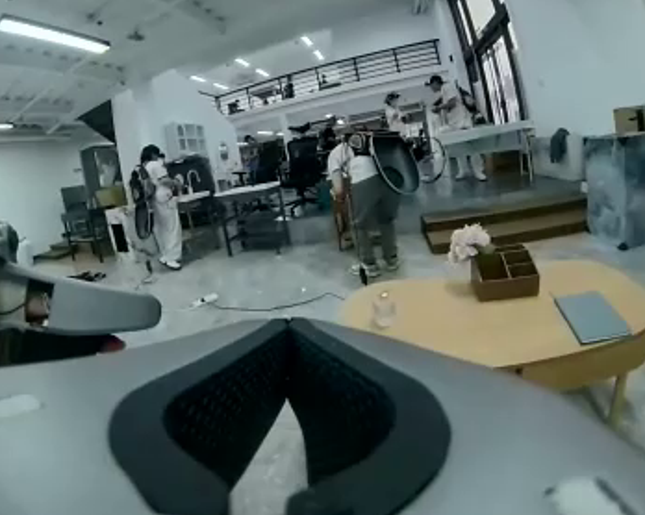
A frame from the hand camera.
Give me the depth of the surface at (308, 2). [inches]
Roughly 83.0 in.
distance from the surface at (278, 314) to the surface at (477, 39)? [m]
Roughly 5.775 m.
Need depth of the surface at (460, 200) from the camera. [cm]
Roughly 270.3 cm.
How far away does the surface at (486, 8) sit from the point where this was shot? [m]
Roughly 3.223 m.
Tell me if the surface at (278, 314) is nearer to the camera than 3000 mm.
Yes.
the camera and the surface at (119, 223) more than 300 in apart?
No.
